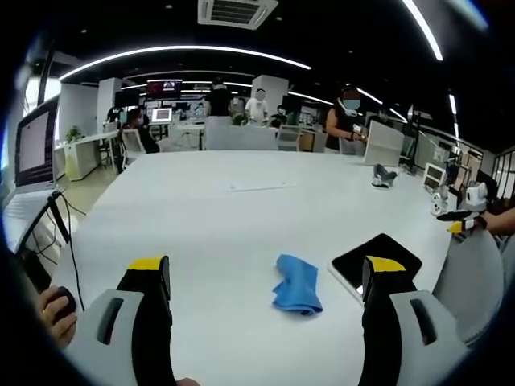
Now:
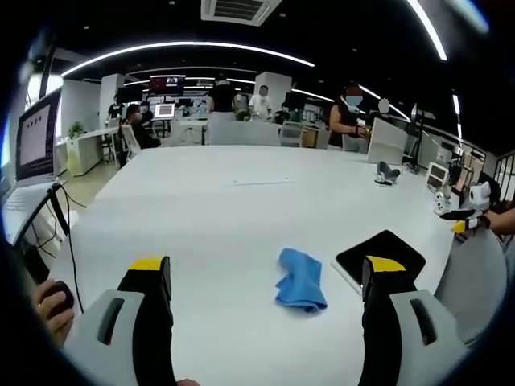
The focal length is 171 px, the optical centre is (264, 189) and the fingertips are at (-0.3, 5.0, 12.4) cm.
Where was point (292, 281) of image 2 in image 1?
[288, 286]
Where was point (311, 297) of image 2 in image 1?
[307, 301]
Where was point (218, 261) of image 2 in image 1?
[216, 266]
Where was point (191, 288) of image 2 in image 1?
[189, 291]
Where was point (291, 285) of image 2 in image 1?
[288, 290]
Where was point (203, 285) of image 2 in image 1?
[202, 289]
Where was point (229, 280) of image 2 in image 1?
[227, 285]
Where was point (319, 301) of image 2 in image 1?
[315, 305]
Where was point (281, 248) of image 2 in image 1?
[278, 253]
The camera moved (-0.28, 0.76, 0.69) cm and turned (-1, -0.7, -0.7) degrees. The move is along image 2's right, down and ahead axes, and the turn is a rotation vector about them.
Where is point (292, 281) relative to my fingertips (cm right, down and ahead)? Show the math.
Match in image 1: (288, 286)
Lens distortion: too large to triangulate
Estimated depth ≈ 23.1 cm
Right of the camera ≈ 4.2 cm
Down from the camera ≈ 13.9 cm
Offset = (right, down, depth) − fingertips = (4.2, 13.9, 23.1) − (-0.3, 5.0, 12.4) = (4.5, 8.9, 10.7) cm
If I closed now, would that point be between the fingertips? no
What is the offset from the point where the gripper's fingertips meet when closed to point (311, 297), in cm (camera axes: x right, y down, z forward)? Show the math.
Match in image 1: (307, 301)
Lens distortion: too large to triangulate
Estimated depth ≈ 19.4 cm
Right of the camera ≈ 6.3 cm
Down from the camera ≈ 14.7 cm
Offset = (right, down, depth) − fingertips = (6.3, 14.7, 19.4) − (-0.3, 5.0, 12.4) = (6.6, 9.7, 7.0) cm
If I closed now, would that point be between the fingertips? no
